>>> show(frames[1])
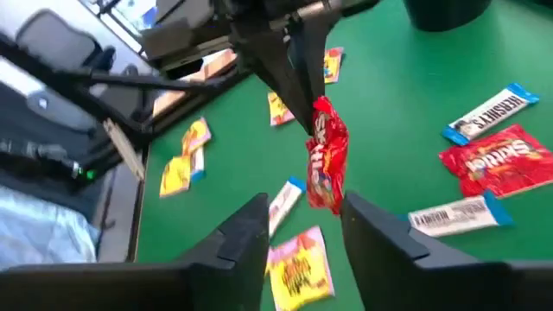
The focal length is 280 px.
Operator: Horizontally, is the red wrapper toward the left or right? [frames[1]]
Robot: right
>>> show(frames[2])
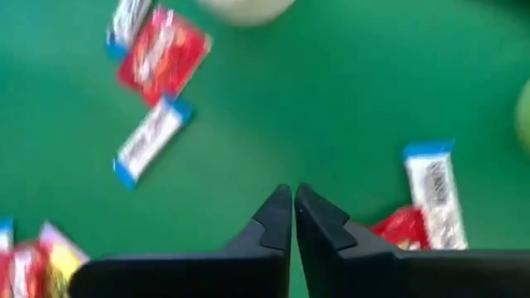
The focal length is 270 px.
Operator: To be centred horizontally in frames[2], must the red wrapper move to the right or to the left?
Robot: right
